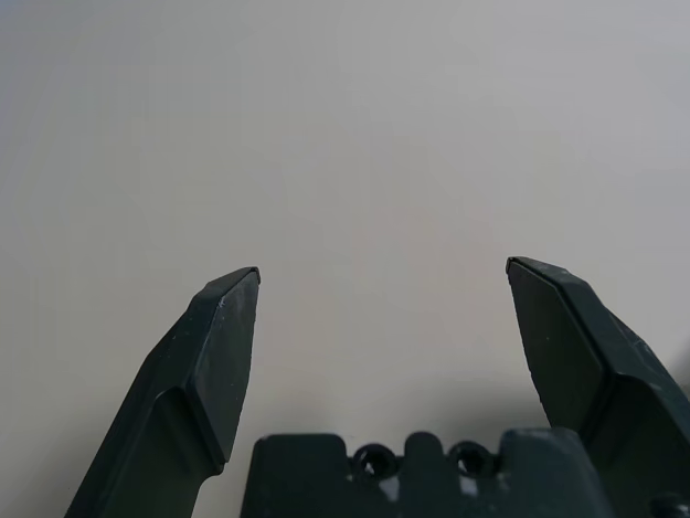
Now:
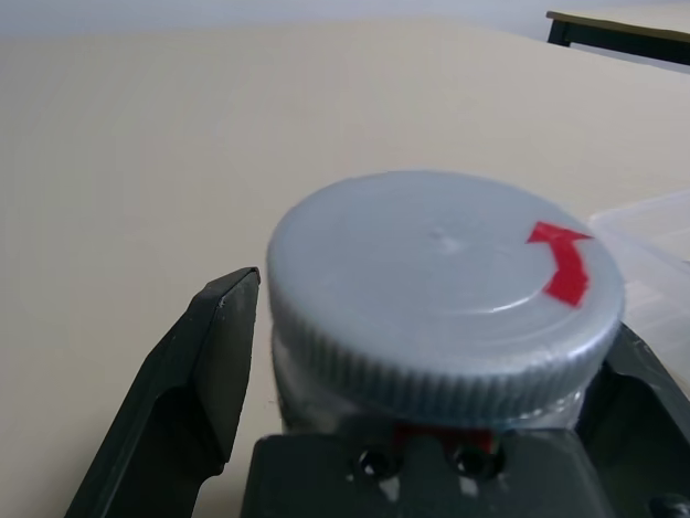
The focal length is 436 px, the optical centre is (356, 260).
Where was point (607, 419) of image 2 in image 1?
on the gripper
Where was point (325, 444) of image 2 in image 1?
on the gripper
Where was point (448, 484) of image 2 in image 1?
on the gripper
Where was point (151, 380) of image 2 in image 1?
on the gripper
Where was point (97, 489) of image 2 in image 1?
on the gripper
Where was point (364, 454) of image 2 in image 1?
on the gripper
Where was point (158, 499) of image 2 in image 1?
on the gripper
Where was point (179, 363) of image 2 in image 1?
on the gripper
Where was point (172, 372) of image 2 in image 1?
on the gripper
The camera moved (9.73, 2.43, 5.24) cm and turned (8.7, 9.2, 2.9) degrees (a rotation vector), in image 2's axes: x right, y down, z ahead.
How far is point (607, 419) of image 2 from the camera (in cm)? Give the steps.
In image 1: it moves with the camera, so can't triangulate
Depth by eye: about 7.9 cm
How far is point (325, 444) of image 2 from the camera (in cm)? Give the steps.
In image 1: it moves with the camera, so can't triangulate
Depth by eye: about 6.0 cm
